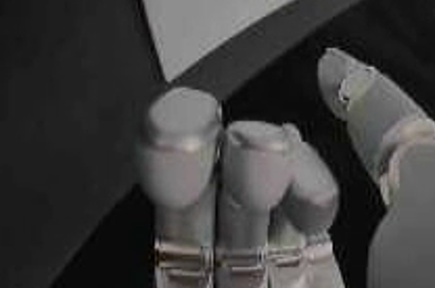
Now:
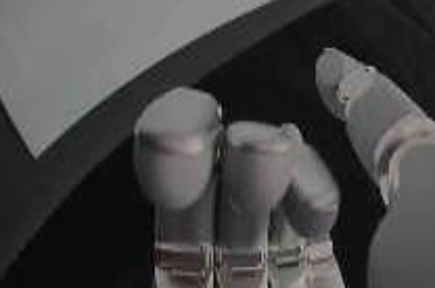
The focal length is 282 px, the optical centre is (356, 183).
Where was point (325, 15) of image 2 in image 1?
out of view
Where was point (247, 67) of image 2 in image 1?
[330, 38]
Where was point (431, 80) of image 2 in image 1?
out of view
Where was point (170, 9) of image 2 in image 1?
out of view
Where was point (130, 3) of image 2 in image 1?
out of view
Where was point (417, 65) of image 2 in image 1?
out of view
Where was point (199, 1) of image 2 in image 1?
out of view
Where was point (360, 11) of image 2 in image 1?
out of view
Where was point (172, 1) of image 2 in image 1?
out of view
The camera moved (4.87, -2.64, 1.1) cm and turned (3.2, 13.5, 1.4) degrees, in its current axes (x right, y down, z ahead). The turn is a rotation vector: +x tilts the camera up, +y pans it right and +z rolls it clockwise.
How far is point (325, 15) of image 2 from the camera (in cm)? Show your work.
Same point in image 1: out of view, so can't triangulate
Depth by eye ≈ 101.2 cm
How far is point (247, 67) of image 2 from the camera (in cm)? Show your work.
Same point in image 1: (330, 38)
Lens distortion: too large to triangulate
Depth by eye ≈ 78.7 cm
